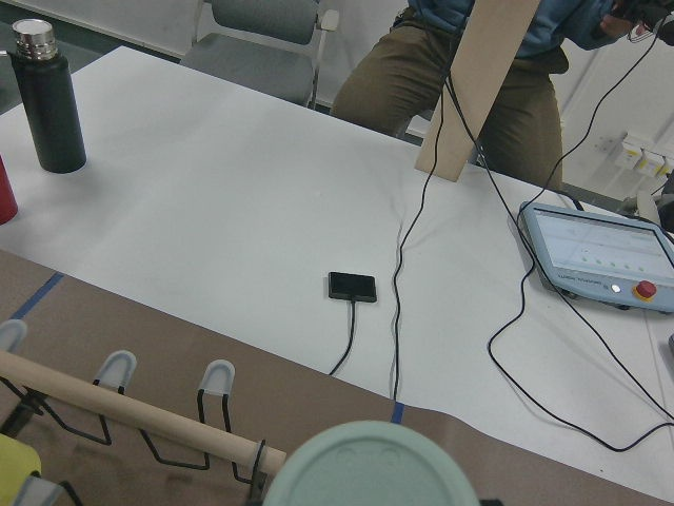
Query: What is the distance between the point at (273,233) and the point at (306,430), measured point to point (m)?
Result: 0.394 meters.
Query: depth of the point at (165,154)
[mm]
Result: 887 millimeters.
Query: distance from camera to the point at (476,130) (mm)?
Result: 932 millimeters.
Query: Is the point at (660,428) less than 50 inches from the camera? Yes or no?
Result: Yes.
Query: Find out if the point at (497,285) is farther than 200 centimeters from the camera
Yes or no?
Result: No.
